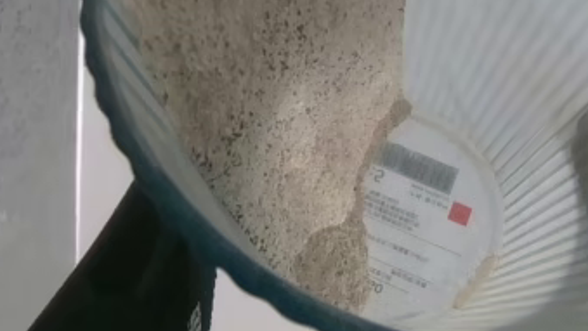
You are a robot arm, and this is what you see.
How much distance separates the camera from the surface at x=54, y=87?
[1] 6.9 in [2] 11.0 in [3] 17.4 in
3

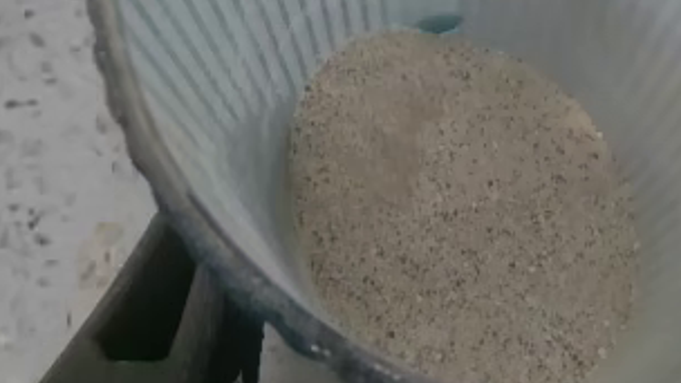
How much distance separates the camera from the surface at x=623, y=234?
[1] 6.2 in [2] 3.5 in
1

